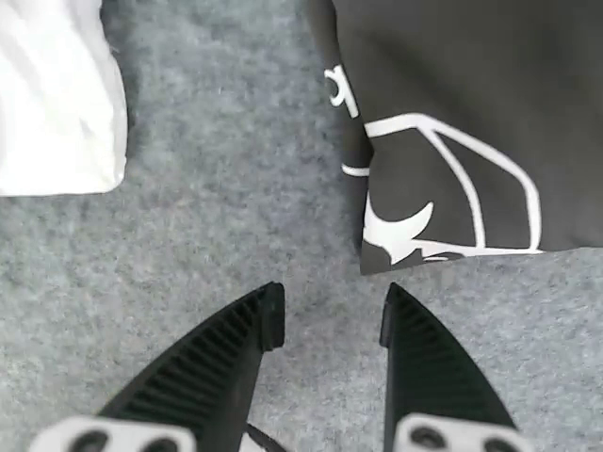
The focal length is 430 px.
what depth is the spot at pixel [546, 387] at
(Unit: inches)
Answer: 9
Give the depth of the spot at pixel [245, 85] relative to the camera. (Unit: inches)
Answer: 6
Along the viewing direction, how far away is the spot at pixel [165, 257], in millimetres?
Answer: 197
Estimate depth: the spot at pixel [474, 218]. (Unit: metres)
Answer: 0.15
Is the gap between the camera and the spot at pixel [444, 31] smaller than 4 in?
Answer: no
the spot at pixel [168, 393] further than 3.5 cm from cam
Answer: yes
